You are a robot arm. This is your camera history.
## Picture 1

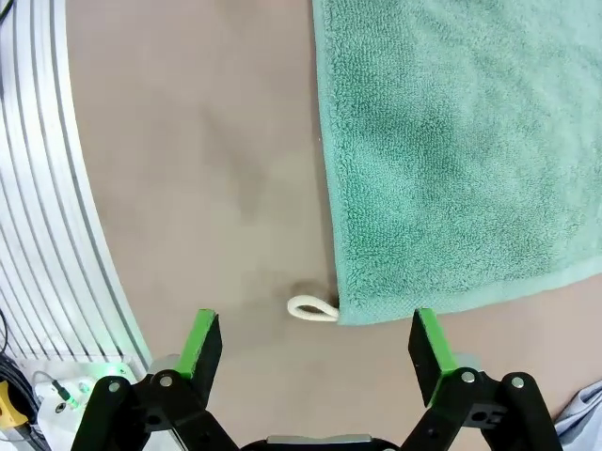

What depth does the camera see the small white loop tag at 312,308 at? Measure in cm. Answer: 20.3 centimetres
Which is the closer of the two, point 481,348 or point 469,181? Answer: point 469,181
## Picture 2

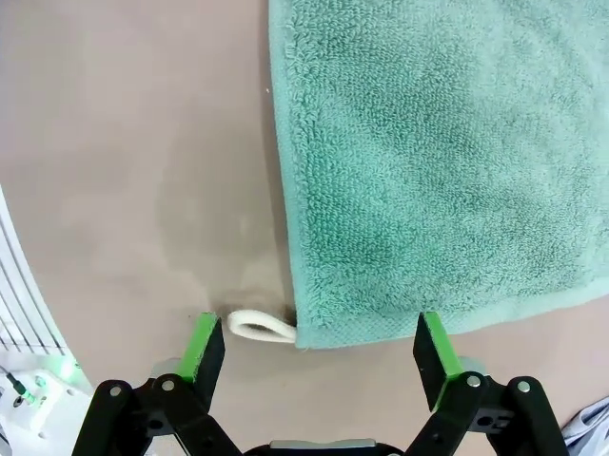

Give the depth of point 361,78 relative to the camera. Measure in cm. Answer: 11.1 centimetres
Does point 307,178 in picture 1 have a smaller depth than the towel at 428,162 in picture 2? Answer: no
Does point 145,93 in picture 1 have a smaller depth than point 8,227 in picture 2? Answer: yes
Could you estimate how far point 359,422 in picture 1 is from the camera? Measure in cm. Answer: 24.8 centimetres
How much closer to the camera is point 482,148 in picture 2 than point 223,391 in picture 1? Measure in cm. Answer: 10.2 centimetres
